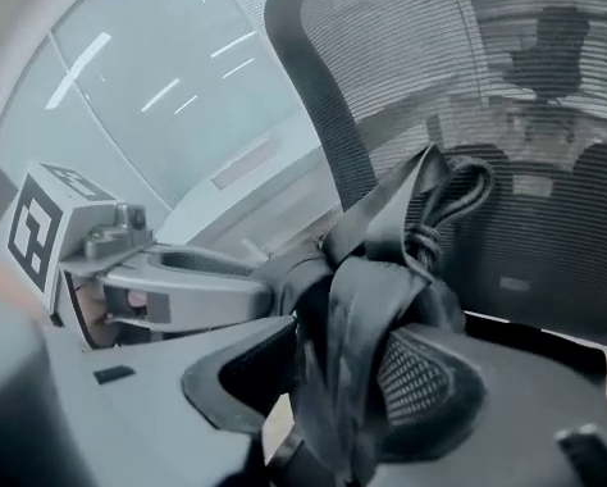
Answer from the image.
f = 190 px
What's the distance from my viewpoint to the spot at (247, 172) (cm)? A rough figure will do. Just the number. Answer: 45
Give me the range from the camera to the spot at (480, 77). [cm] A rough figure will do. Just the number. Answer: 8
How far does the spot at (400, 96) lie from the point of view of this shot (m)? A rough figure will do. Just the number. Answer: 0.14
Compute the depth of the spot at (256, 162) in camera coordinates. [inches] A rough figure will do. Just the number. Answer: 17
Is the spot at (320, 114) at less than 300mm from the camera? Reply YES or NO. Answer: YES
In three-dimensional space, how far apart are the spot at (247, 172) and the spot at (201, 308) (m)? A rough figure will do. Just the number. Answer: 0.41
